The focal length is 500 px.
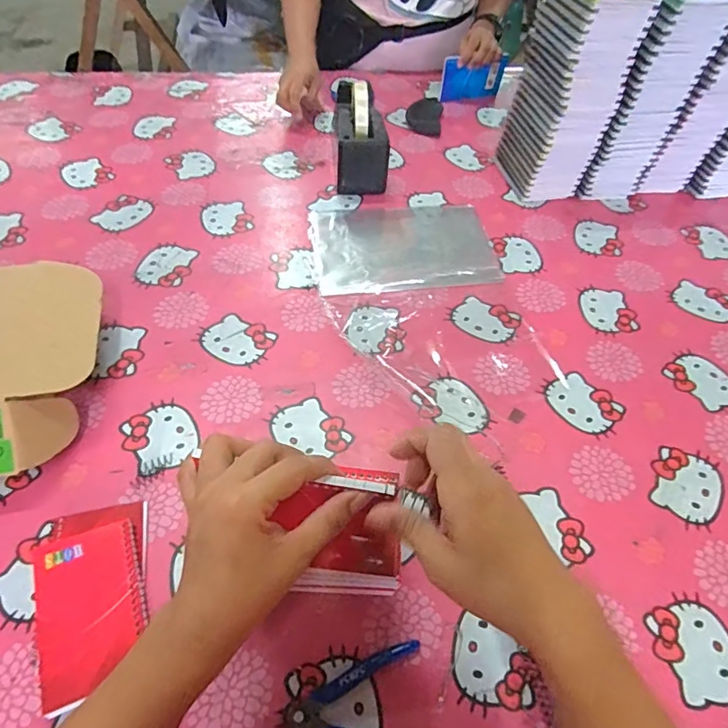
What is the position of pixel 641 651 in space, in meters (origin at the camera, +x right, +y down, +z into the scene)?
(0.241, 0.250, 0.434)

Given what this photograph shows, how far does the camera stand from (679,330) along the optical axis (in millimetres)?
667

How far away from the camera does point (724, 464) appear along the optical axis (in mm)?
552

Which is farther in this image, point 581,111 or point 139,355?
point 581,111

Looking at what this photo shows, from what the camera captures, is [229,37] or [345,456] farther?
[229,37]

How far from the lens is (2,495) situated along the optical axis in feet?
1.629

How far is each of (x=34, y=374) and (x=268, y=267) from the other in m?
0.317

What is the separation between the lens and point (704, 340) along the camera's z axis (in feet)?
2.163

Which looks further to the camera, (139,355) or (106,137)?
(106,137)

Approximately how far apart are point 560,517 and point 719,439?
0.227m

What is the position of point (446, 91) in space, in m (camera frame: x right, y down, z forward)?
(0.165, -0.543, 0.996)

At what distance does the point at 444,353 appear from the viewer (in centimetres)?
62.7

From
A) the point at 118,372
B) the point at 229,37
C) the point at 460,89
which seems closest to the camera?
the point at 118,372

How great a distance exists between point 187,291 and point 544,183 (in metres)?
0.570

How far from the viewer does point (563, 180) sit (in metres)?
0.805

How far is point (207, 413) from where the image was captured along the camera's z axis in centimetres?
55.7

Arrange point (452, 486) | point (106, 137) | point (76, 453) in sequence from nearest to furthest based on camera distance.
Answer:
point (452, 486)
point (76, 453)
point (106, 137)

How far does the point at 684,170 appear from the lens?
2.706 feet

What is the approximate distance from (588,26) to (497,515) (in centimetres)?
63.8

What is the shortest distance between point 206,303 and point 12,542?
330 millimetres

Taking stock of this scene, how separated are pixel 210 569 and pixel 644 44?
2.561 feet

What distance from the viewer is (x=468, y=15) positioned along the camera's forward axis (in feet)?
3.394

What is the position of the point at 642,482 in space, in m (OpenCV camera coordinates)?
(0.298, 0.126, 0.534)
